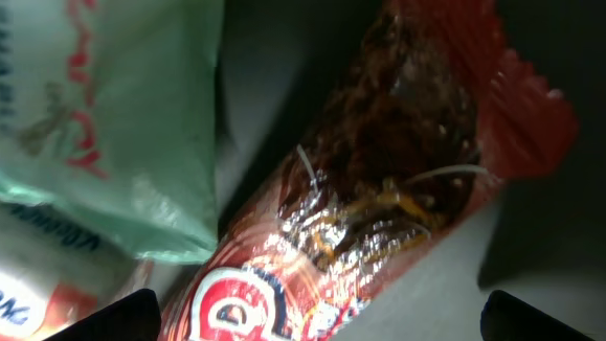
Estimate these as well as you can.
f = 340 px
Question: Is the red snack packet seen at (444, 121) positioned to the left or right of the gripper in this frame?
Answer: Right, judging by the image.

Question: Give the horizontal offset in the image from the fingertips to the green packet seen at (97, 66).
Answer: Maybe 33 millimetres to the left.

